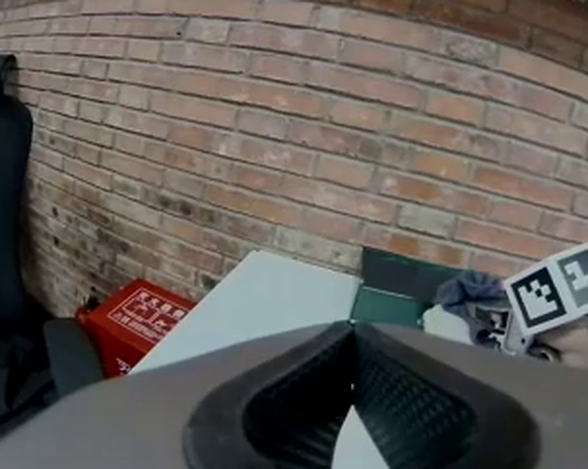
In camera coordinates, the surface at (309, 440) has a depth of 92 mm.
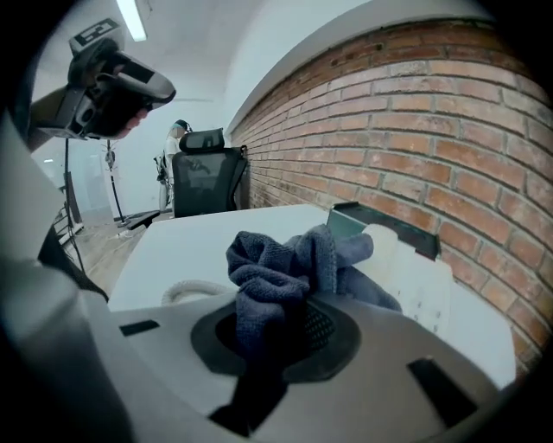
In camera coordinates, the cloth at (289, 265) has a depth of 85 mm.
